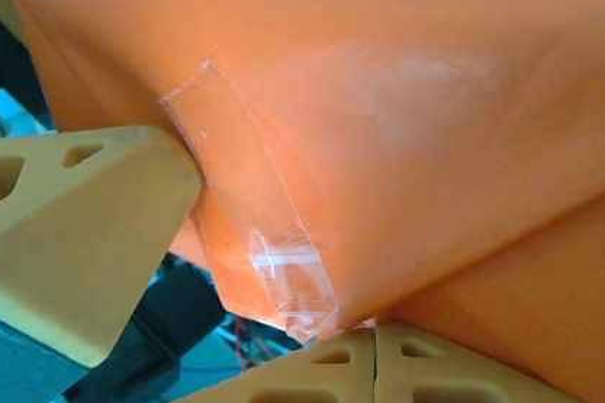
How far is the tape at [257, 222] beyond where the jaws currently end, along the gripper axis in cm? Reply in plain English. 0.9 cm or so.
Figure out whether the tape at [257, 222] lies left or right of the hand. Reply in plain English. Left!
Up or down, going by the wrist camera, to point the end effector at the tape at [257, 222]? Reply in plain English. Up.
